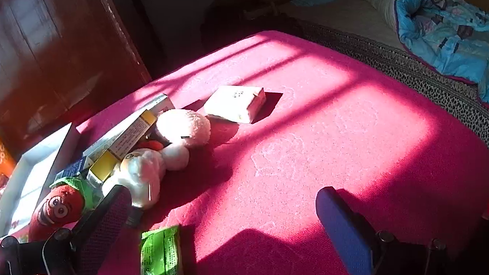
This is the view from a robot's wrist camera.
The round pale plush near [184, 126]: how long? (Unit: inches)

2.8in

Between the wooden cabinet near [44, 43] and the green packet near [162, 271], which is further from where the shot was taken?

the wooden cabinet

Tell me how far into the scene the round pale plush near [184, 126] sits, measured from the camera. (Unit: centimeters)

26.4cm

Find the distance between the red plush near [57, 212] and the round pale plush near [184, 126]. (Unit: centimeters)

18.0cm

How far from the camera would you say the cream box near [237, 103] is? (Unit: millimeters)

287mm

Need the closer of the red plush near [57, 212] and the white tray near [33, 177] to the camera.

the red plush

